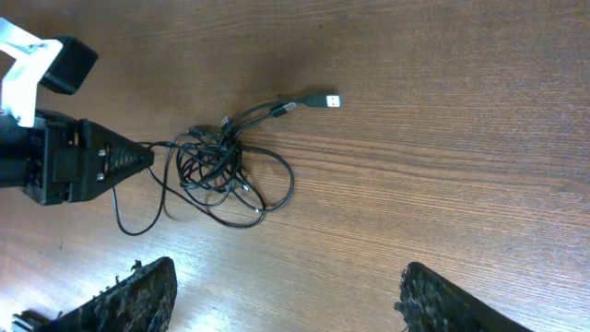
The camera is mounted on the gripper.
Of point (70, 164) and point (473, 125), point (473, 125) is lower.
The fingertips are 22.6 centimetres off the table.
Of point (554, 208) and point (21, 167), point (554, 208) is lower.
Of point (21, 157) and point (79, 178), point (79, 178) is lower.
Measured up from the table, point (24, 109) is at 20.2 centimetres.
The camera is 31.3 centimetres above the table.
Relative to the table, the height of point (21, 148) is 20.1 centimetres.
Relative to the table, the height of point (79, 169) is 17.2 centimetres.
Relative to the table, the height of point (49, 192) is 18.9 centimetres.
